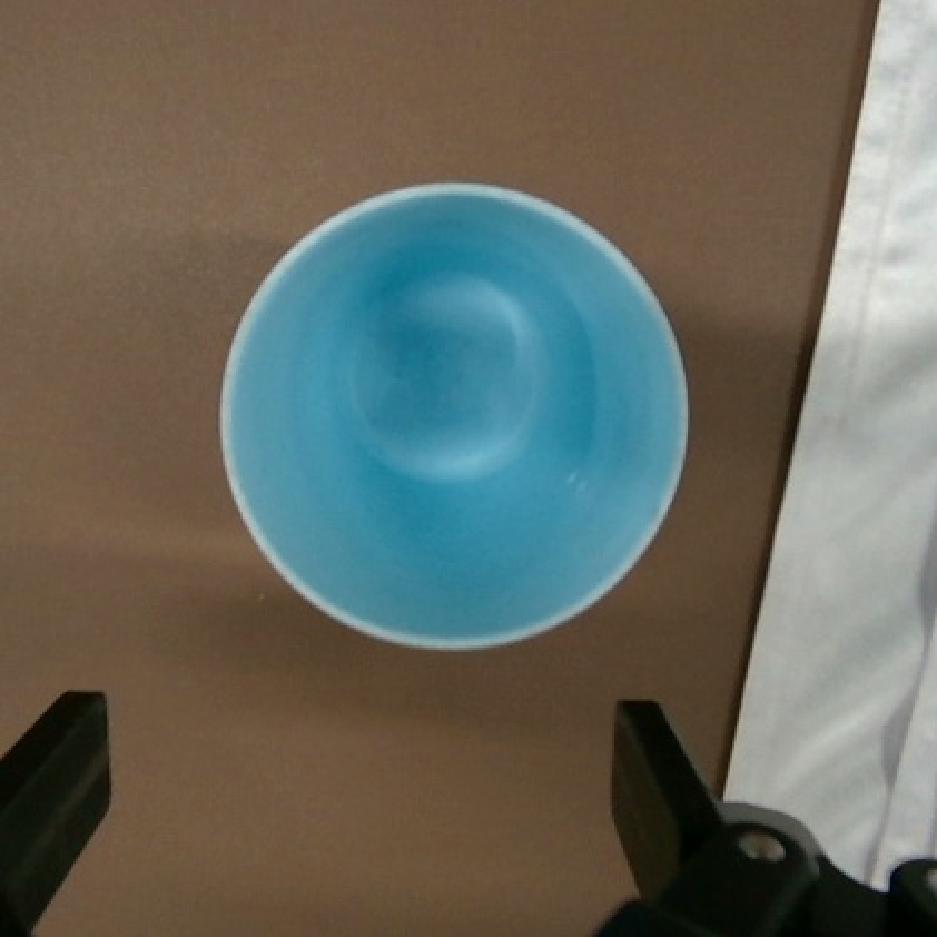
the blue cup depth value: 9 inches.
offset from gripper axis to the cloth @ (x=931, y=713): 6 inches to the right and 1 inch down.
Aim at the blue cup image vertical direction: Up.
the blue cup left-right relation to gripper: Right.
